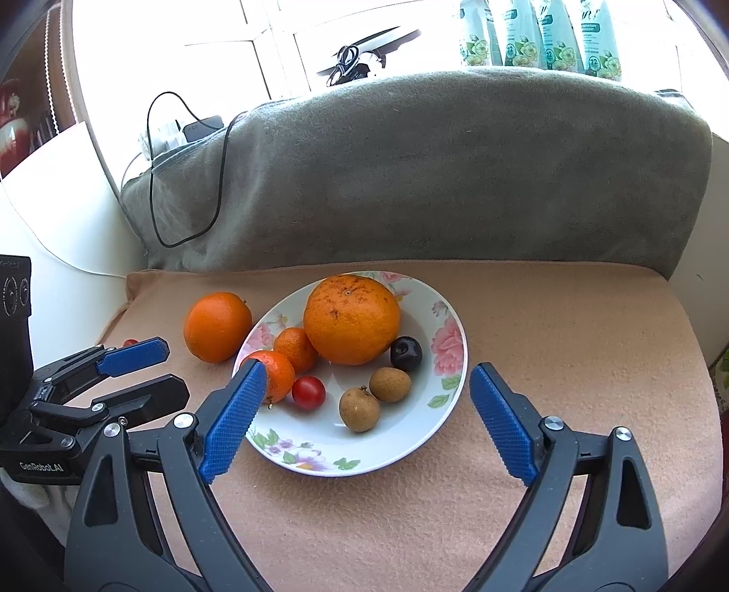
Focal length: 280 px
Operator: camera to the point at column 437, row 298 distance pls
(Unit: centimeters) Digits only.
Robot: 21.3
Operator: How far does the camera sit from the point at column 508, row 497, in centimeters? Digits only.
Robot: 11.4
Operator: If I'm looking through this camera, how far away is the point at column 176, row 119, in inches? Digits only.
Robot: 12.0
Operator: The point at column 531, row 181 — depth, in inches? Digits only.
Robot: 7.3
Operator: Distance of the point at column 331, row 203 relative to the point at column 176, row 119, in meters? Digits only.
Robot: 0.333
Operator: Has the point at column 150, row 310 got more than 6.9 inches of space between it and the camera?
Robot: yes
